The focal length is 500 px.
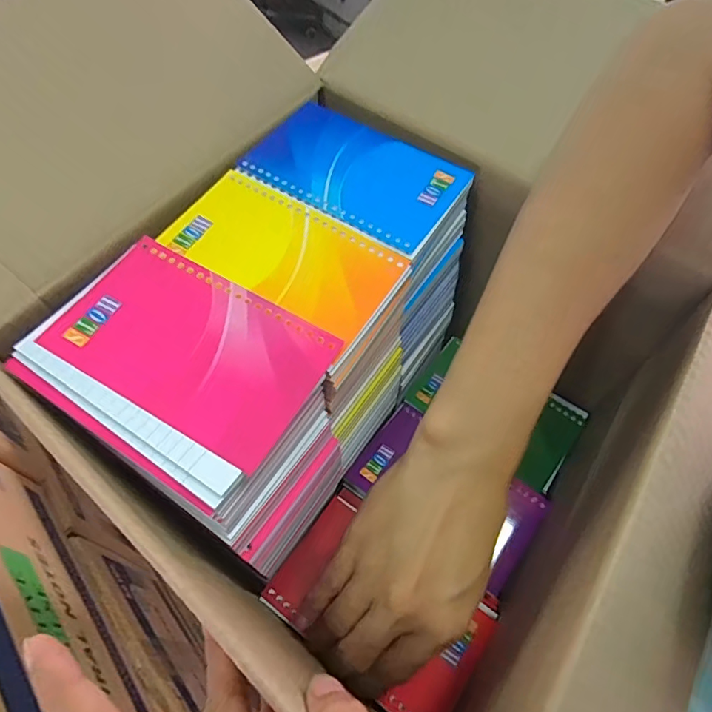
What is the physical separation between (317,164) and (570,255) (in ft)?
0.549

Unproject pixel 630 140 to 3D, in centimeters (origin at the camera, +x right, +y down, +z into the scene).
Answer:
(12.4, -9.7, 22.6)

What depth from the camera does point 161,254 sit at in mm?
272

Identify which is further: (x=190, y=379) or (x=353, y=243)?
(x=353, y=243)

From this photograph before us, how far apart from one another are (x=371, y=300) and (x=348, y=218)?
0.188ft

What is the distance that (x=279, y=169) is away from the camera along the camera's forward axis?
314 millimetres

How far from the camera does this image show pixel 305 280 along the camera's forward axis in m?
0.269

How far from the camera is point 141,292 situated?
0.260 m

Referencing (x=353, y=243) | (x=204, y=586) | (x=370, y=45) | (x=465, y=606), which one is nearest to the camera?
(x=204, y=586)

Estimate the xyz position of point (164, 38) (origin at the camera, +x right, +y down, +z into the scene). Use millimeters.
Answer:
(-128, -212, 334)

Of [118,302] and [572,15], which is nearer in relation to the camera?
[118,302]

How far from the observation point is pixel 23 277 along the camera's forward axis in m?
0.253

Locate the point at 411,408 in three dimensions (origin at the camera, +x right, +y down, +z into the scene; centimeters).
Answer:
(4.5, 4.2, 40.6)

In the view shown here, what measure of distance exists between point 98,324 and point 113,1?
0.220 meters

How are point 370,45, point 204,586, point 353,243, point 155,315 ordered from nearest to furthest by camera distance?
point 204,586
point 155,315
point 353,243
point 370,45

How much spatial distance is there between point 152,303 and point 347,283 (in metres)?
0.102

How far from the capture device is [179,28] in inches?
13.22

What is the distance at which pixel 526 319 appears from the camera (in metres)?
0.231

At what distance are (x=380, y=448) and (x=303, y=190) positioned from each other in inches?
7.69

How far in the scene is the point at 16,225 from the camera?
10.50 inches

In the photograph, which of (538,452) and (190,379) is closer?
(190,379)

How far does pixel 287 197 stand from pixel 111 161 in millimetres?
118

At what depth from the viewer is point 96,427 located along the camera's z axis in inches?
8.89
